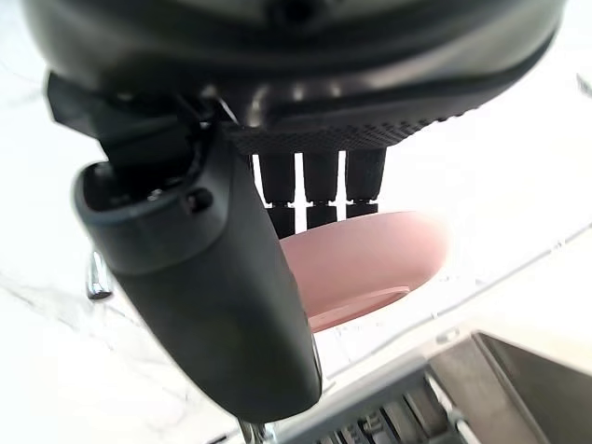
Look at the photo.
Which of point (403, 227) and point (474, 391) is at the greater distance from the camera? point (474, 391)
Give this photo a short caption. Black robot hand at a pink dish
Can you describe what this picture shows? A black robotic hand reaches over a pink dish on a bright white surface, with a metal basin and a grey rack at the lower right.
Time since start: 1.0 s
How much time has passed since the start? 1.0 s
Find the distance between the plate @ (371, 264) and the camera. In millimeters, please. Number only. 114
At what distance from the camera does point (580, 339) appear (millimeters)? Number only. 208
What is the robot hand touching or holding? Apparently a pink dish
